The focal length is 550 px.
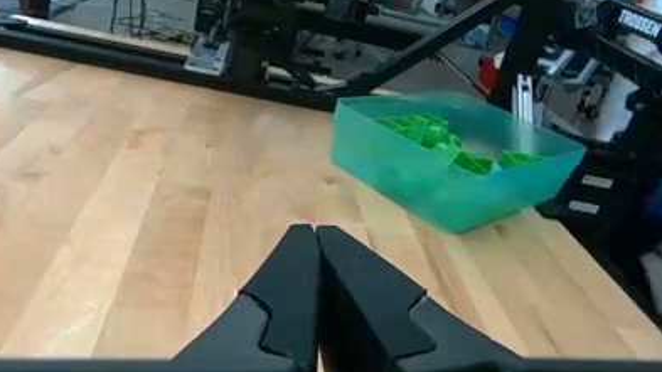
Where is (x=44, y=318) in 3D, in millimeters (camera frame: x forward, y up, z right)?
(289, -75, -160)

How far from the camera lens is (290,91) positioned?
71.8cm

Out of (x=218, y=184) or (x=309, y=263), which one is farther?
(x=218, y=184)

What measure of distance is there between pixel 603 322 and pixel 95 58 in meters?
0.62

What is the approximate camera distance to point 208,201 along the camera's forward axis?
44.7 centimetres

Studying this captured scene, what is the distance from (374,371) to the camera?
7.0cm

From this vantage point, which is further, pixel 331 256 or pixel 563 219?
pixel 563 219

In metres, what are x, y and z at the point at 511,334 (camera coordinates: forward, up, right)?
(0.401, -0.103, 0.123)

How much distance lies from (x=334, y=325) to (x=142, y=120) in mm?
519

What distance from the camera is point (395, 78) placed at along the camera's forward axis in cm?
80.5

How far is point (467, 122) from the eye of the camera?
2.348ft

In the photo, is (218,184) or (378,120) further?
(378,120)

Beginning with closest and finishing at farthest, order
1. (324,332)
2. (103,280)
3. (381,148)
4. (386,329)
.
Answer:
1. (386,329)
2. (324,332)
3. (103,280)
4. (381,148)

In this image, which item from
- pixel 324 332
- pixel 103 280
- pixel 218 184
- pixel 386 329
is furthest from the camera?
pixel 218 184

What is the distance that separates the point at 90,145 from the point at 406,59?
428 mm

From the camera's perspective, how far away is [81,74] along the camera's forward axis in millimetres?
625

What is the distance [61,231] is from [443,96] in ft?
1.67

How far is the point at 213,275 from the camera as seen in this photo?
14.42 inches

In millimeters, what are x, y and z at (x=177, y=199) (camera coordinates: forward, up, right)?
(437, -11, -126)

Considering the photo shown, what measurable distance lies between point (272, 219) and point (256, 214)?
0.044ft

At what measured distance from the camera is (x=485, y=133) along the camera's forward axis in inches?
27.86

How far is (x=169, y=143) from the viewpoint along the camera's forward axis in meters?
0.52

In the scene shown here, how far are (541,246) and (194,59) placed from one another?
1.570 feet
